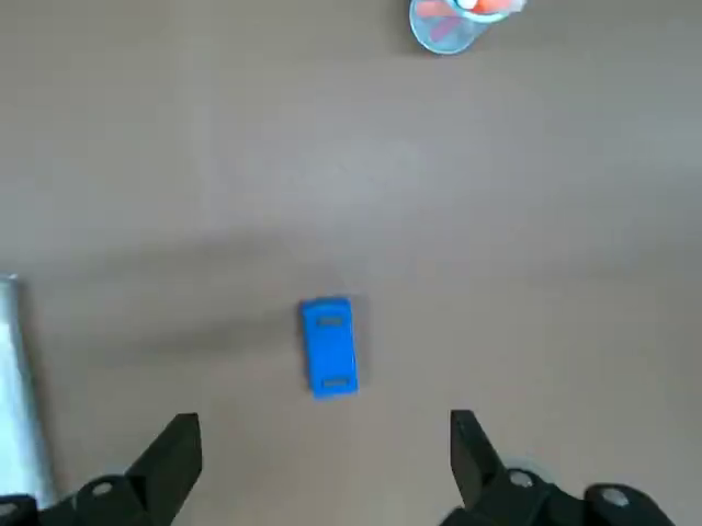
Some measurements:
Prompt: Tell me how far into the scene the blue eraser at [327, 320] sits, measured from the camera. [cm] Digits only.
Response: 47.3

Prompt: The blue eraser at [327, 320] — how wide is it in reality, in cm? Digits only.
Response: 5.4

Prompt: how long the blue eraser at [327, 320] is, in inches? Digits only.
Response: 4.4

